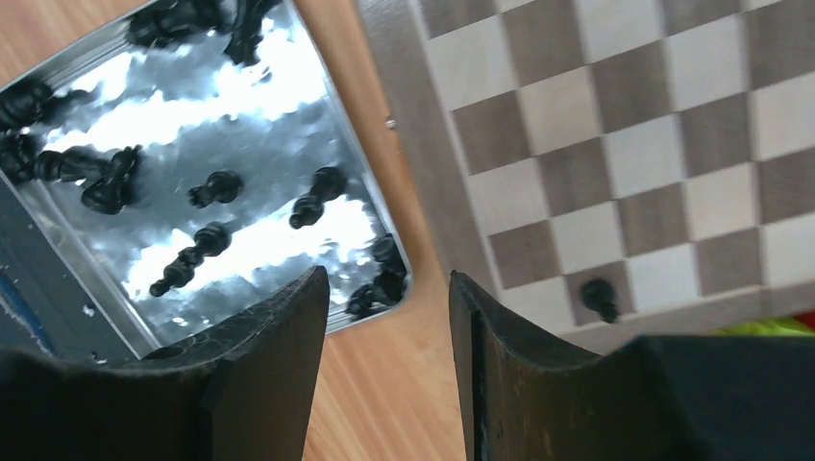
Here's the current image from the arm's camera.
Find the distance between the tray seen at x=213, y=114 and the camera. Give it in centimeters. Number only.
21.2
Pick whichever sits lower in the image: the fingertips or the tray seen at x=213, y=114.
the fingertips
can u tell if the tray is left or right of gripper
left
